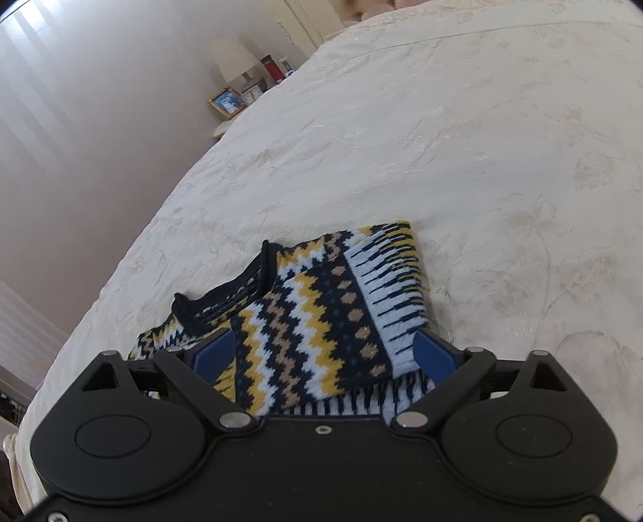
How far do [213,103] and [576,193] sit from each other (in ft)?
5.031

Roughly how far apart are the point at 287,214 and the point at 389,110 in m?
0.238

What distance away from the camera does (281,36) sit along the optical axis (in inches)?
42.33

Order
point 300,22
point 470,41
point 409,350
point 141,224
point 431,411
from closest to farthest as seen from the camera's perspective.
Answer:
1. point 431,411
2. point 409,350
3. point 470,41
4. point 300,22
5. point 141,224

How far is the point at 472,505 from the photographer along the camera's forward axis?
0.033m

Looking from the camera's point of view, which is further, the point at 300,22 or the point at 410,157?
the point at 300,22

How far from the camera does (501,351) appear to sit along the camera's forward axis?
0.548 feet

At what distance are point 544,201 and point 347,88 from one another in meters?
0.495

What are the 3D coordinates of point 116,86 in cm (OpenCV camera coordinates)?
(-96.0, -82.1, 92.4)

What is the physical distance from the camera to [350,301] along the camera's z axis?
0.235 meters

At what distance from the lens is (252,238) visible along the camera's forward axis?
0.377m

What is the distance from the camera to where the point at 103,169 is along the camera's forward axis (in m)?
0.985

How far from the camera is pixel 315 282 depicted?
26.6 centimetres

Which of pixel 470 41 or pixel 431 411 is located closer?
pixel 431 411

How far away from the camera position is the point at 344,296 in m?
0.242

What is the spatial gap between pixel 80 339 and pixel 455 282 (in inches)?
28.19

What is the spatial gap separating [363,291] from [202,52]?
1.634 meters

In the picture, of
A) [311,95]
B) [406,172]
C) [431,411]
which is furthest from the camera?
[311,95]

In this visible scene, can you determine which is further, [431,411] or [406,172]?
[406,172]

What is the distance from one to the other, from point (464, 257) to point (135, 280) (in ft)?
1.872

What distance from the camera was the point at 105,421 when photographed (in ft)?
0.151

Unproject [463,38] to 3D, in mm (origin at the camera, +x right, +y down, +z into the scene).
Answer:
(298, -500, 463)

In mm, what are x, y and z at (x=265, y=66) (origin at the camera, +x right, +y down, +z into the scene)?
(-286, -934, 1146)
